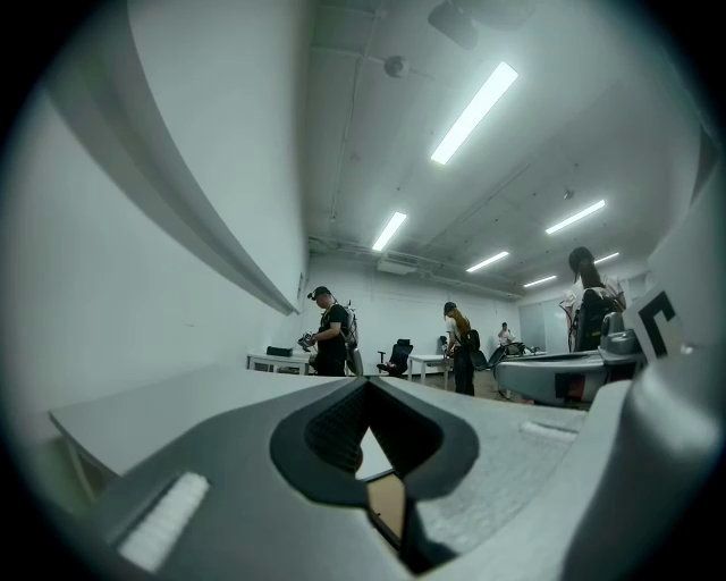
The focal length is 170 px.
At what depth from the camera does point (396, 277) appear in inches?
182.05

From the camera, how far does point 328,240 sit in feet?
11.49

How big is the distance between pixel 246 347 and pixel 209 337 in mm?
618

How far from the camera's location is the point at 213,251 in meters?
0.77

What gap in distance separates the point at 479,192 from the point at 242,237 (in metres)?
3.21

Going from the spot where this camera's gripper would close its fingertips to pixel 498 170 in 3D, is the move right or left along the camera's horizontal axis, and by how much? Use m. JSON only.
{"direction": "right", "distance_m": 1.915}

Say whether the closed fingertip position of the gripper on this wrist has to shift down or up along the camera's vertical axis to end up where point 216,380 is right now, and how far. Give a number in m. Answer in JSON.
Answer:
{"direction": "down", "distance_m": 0.363}

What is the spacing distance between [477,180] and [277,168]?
2671 millimetres

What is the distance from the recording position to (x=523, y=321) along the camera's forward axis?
5.09 metres

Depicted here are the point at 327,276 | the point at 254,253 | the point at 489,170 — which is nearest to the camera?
the point at 254,253

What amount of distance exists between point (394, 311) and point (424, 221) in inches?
89.44

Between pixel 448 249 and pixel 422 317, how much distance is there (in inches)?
78.19

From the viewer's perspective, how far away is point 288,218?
1763mm

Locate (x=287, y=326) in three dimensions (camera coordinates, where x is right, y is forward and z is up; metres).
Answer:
(-1.482, 3.106, -0.670)

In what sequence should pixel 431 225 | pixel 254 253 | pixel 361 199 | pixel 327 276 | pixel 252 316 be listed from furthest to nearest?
pixel 327 276 → pixel 431 225 → pixel 361 199 → pixel 252 316 → pixel 254 253

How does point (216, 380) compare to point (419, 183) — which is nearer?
point (216, 380)

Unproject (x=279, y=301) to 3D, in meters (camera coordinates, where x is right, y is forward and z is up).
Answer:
(-1.254, 2.380, -0.145)

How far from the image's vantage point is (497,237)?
352.2 cm

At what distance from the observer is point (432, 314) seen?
15.138 ft

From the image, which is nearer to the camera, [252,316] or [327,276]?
[252,316]

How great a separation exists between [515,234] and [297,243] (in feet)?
15.68

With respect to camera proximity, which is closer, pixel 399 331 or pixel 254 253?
pixel 254 253

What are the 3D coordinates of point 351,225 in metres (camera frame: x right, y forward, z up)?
(-0.282, 3.427, 1.380)

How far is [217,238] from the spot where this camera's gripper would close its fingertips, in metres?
1.09

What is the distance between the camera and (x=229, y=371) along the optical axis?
77.7cm

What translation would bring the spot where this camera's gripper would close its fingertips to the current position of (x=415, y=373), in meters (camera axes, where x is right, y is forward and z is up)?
(1.284, 3.902, -2.038)

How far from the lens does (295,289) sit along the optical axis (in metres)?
2.84
